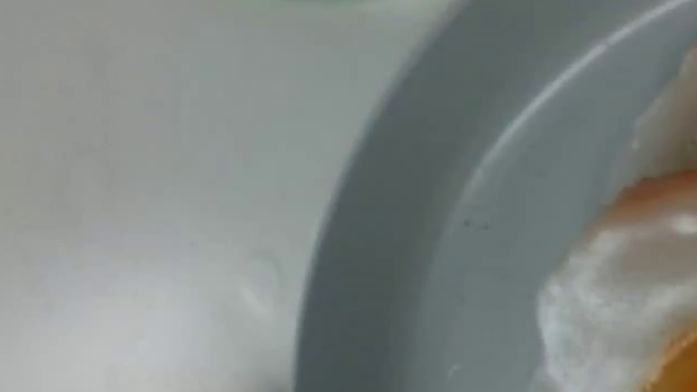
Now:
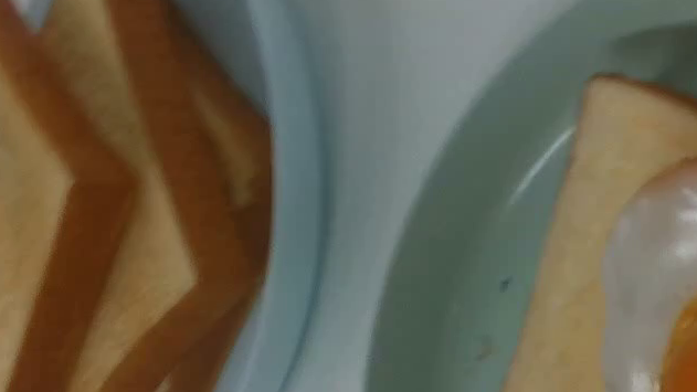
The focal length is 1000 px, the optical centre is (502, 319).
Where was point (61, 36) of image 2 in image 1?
out of view
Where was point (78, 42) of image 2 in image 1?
out of view
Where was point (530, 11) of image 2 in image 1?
out of view
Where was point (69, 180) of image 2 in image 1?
out of view
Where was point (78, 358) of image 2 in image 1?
out of view
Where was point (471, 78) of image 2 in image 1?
out of view
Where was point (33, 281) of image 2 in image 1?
out of view
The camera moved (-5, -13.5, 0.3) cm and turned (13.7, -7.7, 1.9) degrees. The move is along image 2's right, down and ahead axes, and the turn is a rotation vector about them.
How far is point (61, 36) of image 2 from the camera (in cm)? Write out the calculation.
Same point in image 1: out of view, so can't triangulate
Depth by eye ~ 29.2 cm
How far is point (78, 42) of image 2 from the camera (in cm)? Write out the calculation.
Same point in image 1: out of view, so can't triangulate
Depth by eye ~ 28.5 cm
